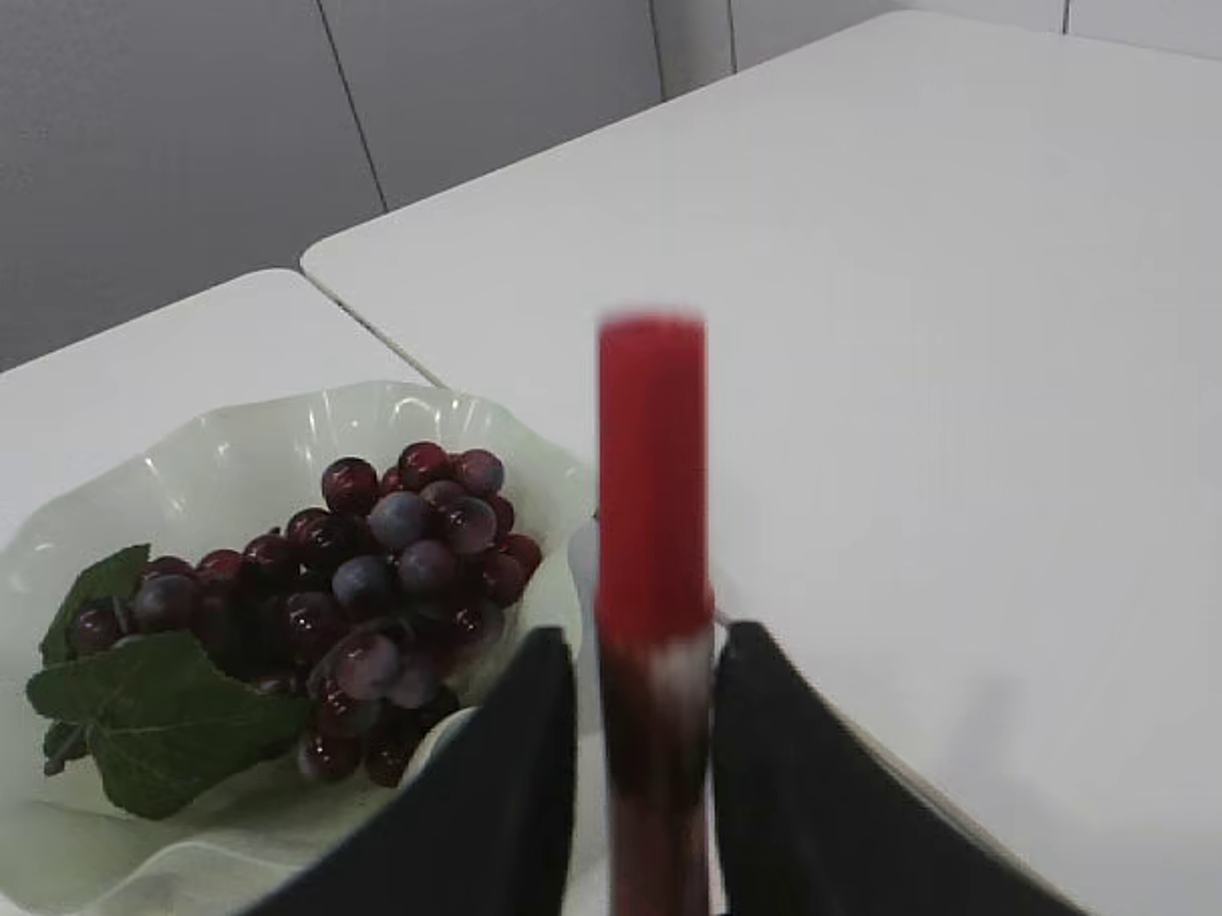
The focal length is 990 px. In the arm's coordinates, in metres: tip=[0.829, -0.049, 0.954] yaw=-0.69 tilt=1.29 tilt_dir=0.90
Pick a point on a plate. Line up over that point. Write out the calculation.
Plate: pixel (244, 848)
Spot straight below the gripper: (639, 653)
Offset right in the image ≈ -0.109 m
Offset up in the image ≈ 0.053 m (measured in the arm's xy plane; from this camera angle, the point appears below the landing spot)
Image right, in the arm's axes = (cos(yaw), sin(yaw)) = (cos(-0.69), sin(-0.69)) = (0.771, -0.637)
Image up, in the arm's axes = (-sin(yaw), cos(yaw)) = (0.637, 0.771)
Move = offset right * image right + offset up * image up = -0.109 * (0.771, -0.637) + 0.053 * (0.637, 0.771) = (-0.050, 0.110) m
Target = tip + move = (0.829, -0.049) + (-0.050, 0.110) = (0.779, 0.061) m
Length of the move = sqrt((-0.050)^2 + 0.110^2) = 0.121 m
Lined up already (within 0.02 m)? 0.121 >= 0.02, so no
